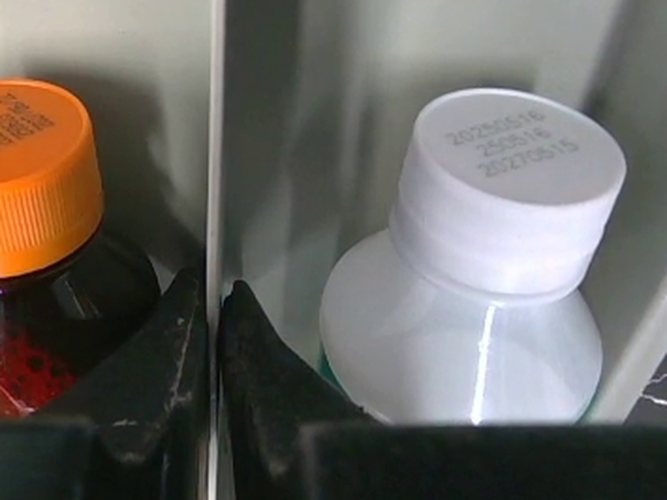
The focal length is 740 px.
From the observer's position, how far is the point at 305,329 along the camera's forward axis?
0.648ft

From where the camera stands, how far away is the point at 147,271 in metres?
0.147

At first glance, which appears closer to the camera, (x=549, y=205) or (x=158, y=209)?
(x=549, y=205)

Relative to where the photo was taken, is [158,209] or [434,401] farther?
[158,209]

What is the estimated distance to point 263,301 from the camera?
7.42 inches

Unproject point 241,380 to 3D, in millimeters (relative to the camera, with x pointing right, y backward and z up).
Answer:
(-11, -91, -16)

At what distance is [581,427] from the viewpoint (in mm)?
36

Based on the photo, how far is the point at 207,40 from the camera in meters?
0.139

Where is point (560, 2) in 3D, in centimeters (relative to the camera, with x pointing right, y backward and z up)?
(4.4, -14.6, 4.8)

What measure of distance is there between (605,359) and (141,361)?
4.28 inches

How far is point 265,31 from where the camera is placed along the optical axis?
0.465 ft

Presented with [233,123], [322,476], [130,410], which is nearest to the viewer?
[322,476]

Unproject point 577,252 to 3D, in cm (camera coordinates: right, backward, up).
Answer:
(3.8, -12.4, 0.0)

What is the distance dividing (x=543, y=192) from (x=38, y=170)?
0.078 m

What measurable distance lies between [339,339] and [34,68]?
8.0cm

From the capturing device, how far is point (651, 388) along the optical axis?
1.158ft

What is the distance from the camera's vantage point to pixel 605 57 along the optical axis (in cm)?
15.5

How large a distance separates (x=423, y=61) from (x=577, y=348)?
62 mm

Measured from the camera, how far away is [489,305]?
129 mm

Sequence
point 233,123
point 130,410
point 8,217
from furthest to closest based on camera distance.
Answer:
point 233,123 → point 8,217 → point 130,410

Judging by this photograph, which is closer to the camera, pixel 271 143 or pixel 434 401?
pixel 434 401

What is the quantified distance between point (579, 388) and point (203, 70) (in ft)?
0.303
